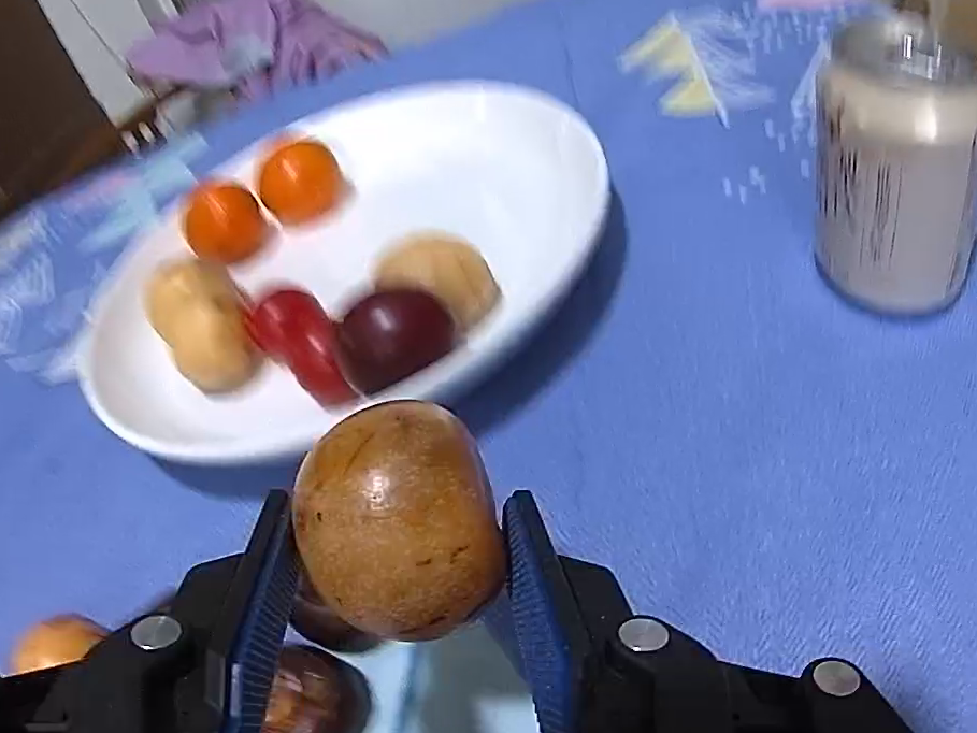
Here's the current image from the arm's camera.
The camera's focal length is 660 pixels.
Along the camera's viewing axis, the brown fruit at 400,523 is 0.103 meters out.
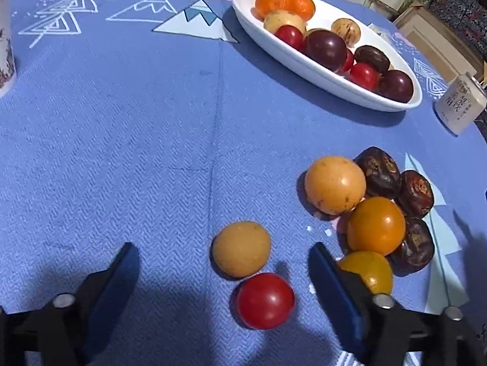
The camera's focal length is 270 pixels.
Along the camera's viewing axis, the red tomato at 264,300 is 0.108 meters out.
